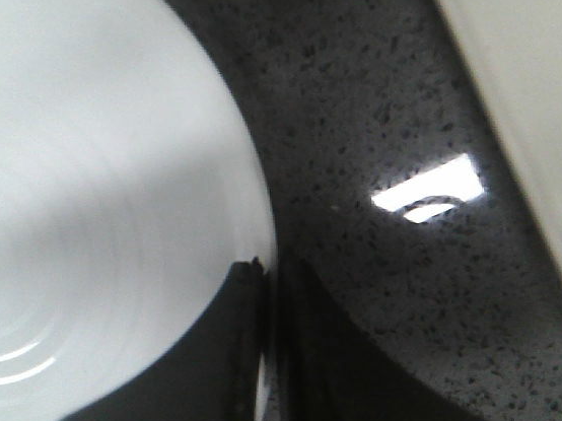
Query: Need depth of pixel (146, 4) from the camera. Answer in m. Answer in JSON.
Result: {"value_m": 0.126}
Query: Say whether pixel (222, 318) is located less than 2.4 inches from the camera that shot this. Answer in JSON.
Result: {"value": false}
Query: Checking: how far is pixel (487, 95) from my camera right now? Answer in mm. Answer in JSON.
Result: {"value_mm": 116}
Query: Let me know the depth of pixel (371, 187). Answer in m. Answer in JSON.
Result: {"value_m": 0.130}
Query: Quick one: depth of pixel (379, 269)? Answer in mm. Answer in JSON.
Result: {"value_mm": 133}
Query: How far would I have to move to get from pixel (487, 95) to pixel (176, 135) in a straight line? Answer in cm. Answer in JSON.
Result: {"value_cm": 7.8}
